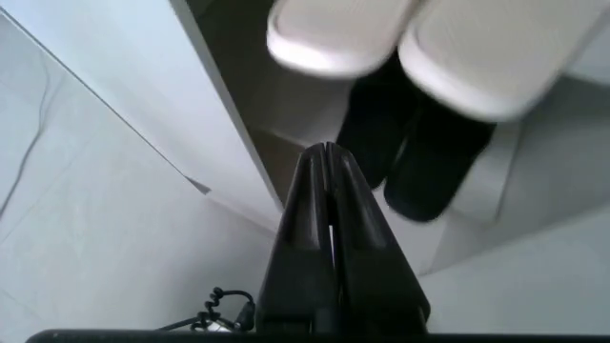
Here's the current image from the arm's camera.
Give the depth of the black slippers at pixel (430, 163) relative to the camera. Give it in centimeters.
Around 38.3 centimeters
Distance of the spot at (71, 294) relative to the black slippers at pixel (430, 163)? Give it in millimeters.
Around 965 millimeters
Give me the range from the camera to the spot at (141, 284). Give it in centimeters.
Around 81.1 centimeters
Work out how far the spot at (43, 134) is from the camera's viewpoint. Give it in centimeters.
Around 106.0 centimeters
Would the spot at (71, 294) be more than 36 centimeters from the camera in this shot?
Yes
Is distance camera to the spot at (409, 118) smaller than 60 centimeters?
Yes
